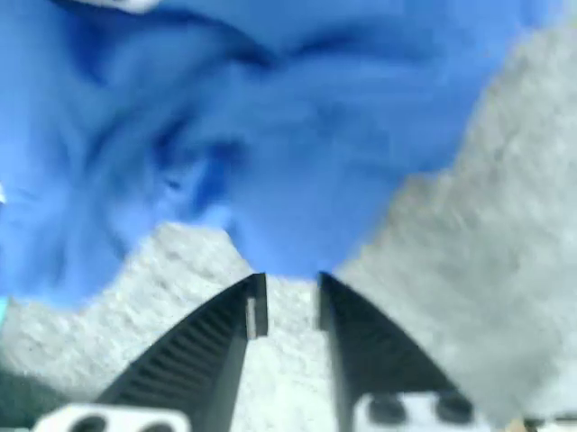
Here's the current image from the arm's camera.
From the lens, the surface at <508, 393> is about 22.0 cm away.
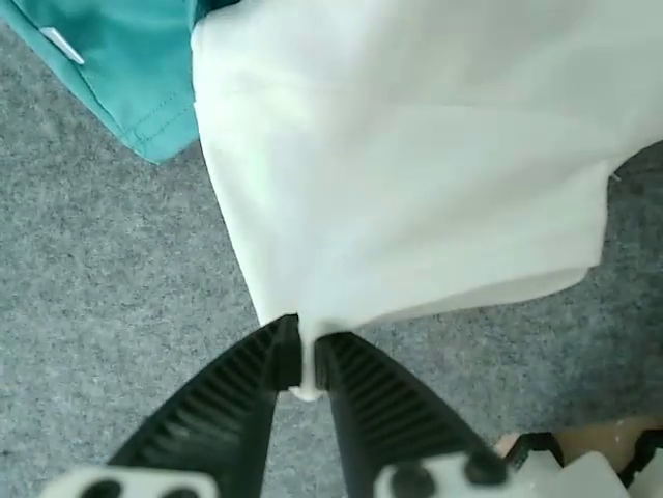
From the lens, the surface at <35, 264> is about 22.8 cm away.
